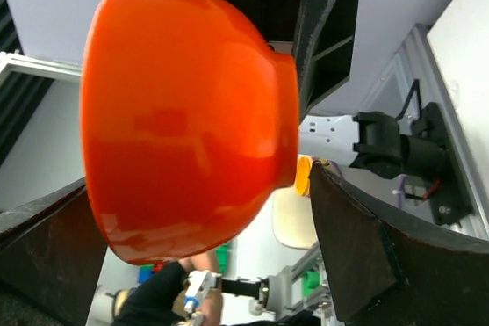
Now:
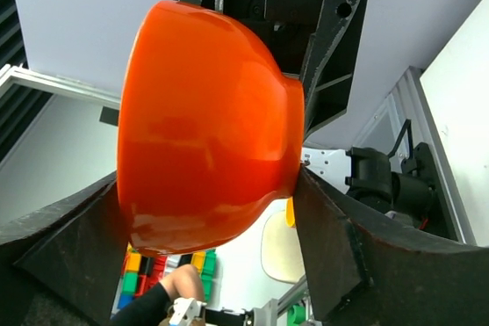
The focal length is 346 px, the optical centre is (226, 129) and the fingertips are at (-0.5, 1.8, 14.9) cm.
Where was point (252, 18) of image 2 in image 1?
out of view
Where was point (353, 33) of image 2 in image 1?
out of view
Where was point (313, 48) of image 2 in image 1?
[306, 13]
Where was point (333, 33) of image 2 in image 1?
out of view
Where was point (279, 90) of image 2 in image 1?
[267, 69]
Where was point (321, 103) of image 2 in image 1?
[322, 71]
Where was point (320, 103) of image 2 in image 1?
[319, 72]
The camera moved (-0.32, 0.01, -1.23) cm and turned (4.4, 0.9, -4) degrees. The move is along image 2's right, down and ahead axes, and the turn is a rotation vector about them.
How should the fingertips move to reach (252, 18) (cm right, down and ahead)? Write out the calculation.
Match in image 1: out of view, so can't triangulate
Depth by eye ≈ 23.8 cm
Right of the camera = (x - centre x) · depth / focal length = (252 - 226) · 23.8 / 346 = 1.8 cm
Down from the camera = (y - centre y) · depth / focal length = (18 - 129) · 23.8 / 346 = -7.6 cm
From the fingertips = (right, down, depth) - fingertips = (1.8, -7.6, 23.8) - (-0.5, 1.8, 14.9) = (2.3, -9.4, 8.9) cm
Between the fingers? no
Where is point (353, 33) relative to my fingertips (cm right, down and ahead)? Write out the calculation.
Match in image 1: out of view, so can't triangulate
Depth by eye ≈ 20.5 cm
Right of the camera = (x - centre x) · depth / focal length = (353 - 226) · 20.5 / 346 = 7.5 cm
Down from the camera = (y - centre y) · depth / focal length = (33 - 129) · 20.5 / 346 = -5.7 cm
From the fingertips = (right, down, depth) - fingertips = (7.5, -5.7, 20.5) - (-0.5, 1.8, 14.9) = (8.0, -7.5, 5.6) cm
Between the fingers? no
